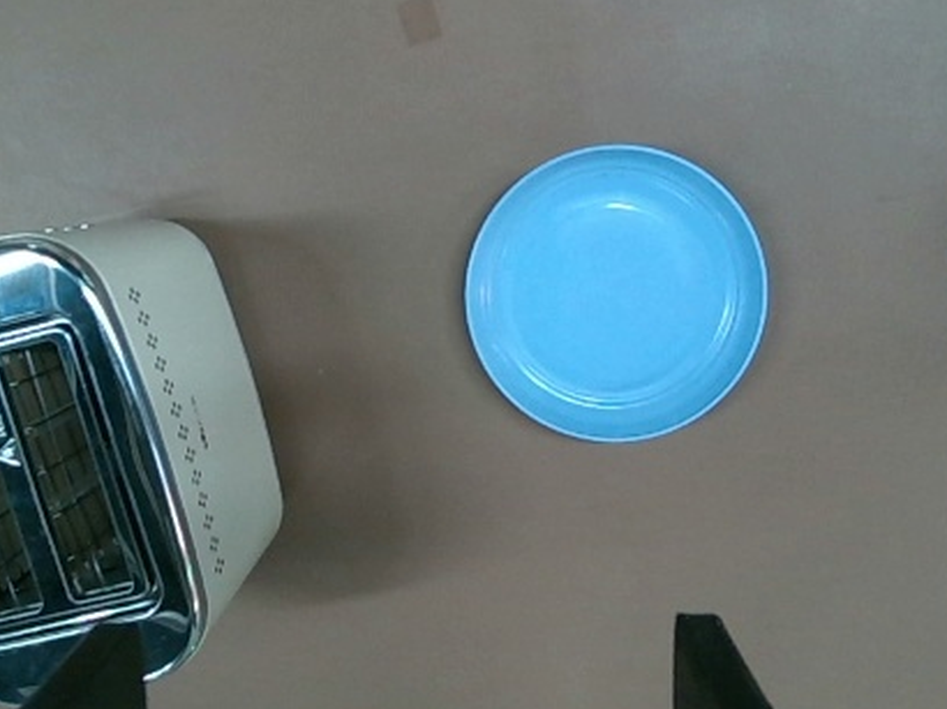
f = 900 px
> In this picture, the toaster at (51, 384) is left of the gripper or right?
I'd say left.
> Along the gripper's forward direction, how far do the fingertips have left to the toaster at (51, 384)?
30.5 cm along the approach axis.
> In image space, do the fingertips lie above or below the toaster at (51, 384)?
In the image, the fingertips are below the toaster at (51, 384).
